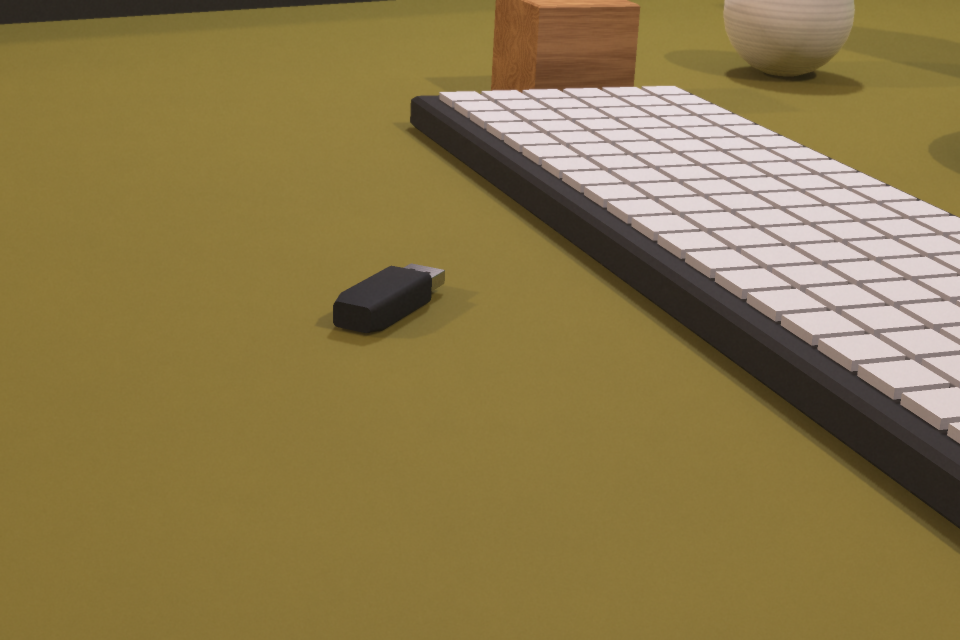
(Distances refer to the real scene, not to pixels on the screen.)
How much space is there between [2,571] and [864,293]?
0.255m

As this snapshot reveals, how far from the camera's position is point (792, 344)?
0.435 metres

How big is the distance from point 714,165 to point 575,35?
0.156 m

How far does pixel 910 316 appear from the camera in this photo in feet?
1.497

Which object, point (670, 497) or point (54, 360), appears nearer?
point (670, 497)

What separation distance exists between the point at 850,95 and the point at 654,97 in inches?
6.18

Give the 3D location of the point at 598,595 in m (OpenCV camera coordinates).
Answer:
(0.024, 0.055, 0.331)

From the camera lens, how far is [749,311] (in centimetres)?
45.8

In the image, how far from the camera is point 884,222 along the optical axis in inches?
21.27

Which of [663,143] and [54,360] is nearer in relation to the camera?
[54,360]

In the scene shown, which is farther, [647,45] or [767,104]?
[647,45]

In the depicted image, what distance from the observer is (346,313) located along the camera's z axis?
464 millimetres

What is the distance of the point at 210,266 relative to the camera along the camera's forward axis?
51.6 centimetres

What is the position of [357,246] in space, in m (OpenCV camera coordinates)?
(-0.040, -0.024, 0.543)

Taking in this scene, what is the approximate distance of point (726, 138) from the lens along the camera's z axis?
643mm

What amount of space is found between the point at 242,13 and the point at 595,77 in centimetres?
29.4

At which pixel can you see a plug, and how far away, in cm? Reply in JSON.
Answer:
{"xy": [386, 297], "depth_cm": 46.7}

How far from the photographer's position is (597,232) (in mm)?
534
